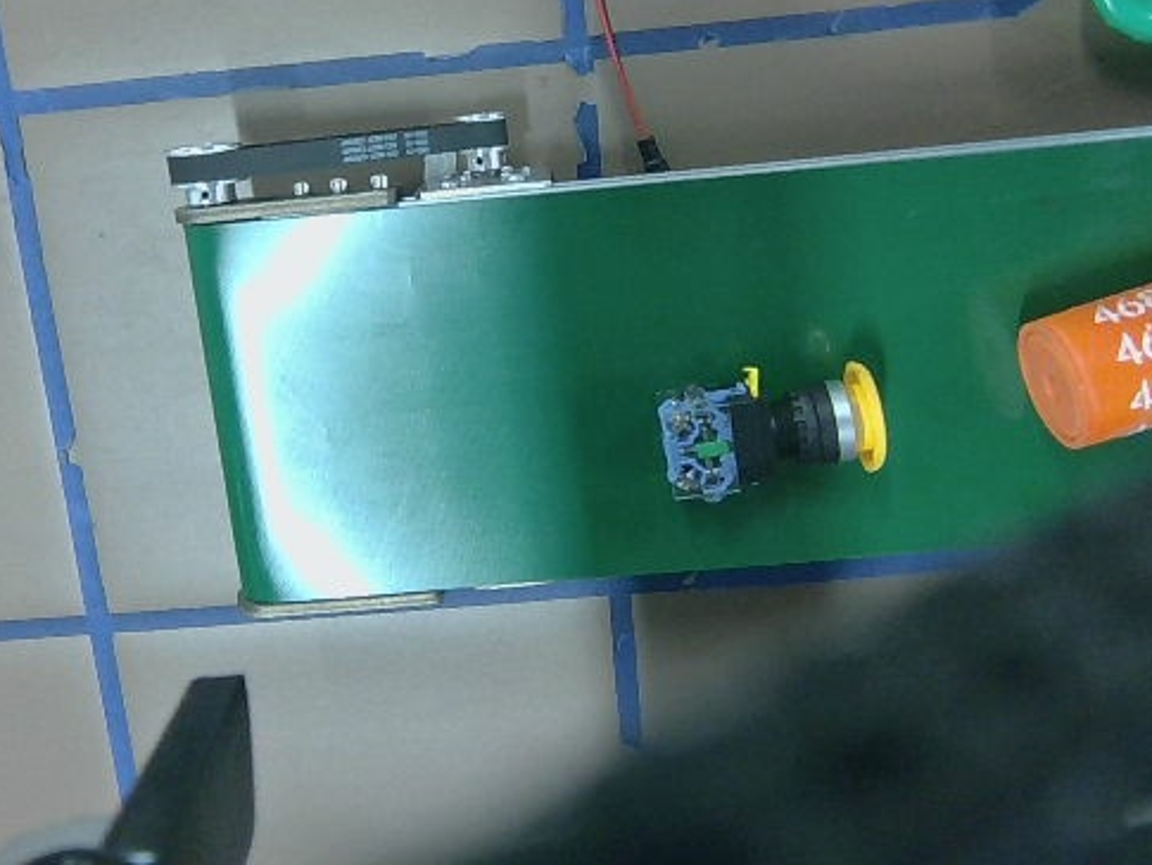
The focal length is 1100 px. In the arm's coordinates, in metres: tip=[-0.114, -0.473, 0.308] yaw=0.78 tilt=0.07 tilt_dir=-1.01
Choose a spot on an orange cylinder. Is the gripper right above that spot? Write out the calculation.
Orange cylinder: pixel (1138, 360)
Spot straight below the gripper: (537, 335)
Gap right in the picture ~ 0.198 m
Gap up in the picture ~ -0.005 m
Picture right, in the arm's axes = (cos(yaw), sin(yaw)) = (cos(0.78), sin(0.78)) = (0.711, 0.703)
Picture up, in the arm's axes = (-sin(yaw), cos(yaw)) = (-0.703, 0.711)
Move = gap right * picture right + gap up * picture up = 0.198 * (0.711, 0.703) + (-0.005) * (-0.703, 0.711) = (0.144, 0.136) m
Goal = tip + move = (-0.114, -0.473) + (0.144, 0.136) = (0.030, -0.337) m
Length of the move = sqrt(0.144**2 + 0.136**2) = 0.198 m
Lined up (within 0.02 m)? 0.198 >= 0.02, so no
